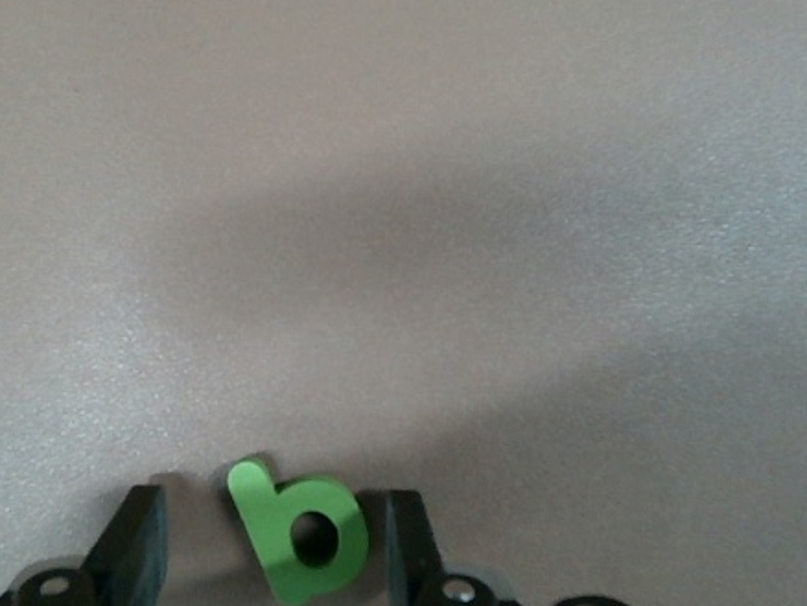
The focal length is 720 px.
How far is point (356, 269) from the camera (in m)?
0.166
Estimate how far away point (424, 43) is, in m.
0.172
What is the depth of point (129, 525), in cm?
13.9
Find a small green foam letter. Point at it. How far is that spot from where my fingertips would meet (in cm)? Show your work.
Where the fingertips would meet: pixel (274, 545), depth ≈ 16.4 cm
Small green foam letter: pixel (319, 498), depth ≈ 15.5 cm
Ahead = object depth - fingertip depth = 15.5 - 16.4 = -0.9 cm
Right of the fingertips ≈ 1.0 cm
Down from the fingertips ≈ -1.4 cm
Distance = √(ahead² + right² + down²) = √((-0.9)² + 1.0² + (-1.4)²) = 1.9 cm
